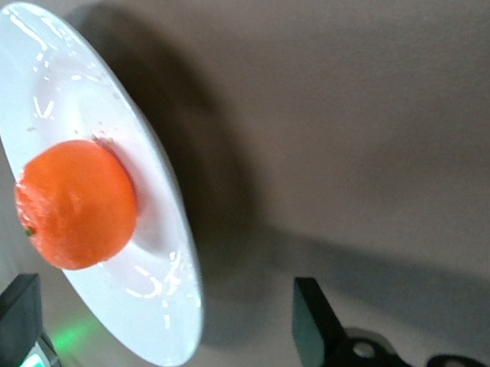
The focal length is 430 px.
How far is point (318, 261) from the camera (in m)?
0.169
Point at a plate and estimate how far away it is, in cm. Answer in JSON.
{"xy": [54, 92], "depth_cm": 27.4}
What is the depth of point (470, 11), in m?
0.102
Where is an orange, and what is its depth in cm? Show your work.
Pixel: (74, 192)
Edges: (49, 149), (106, 258)
Apparent size = √((106 - 49)² + (258 - 149)²) = 123 px
Actual size ≈ 7.0 cm
Depth = focal length · actual size / apparent size = 430 · 7.0 / 123 = 24.5 cm
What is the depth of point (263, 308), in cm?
20.9
